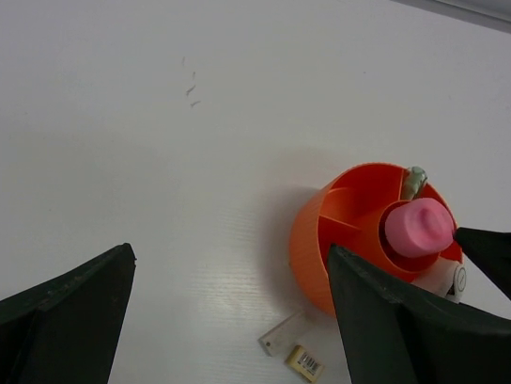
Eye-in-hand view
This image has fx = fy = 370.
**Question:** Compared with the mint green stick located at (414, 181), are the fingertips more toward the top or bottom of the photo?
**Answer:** bottom

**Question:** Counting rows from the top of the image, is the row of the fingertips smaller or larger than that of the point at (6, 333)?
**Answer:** smaller

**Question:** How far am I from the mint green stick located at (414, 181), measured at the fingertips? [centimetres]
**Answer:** 26.1 cm

